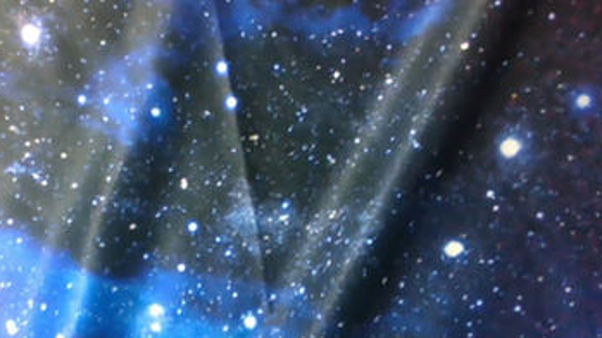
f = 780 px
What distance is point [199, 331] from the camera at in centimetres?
39.7 centimeters

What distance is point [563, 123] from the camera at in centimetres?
38.5 centimeters

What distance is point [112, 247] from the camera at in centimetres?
38.9 centimeters

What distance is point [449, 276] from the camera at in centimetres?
39.0 centimeters

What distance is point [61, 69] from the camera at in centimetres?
38.8 centimeters

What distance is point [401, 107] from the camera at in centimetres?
37.8 centimeters

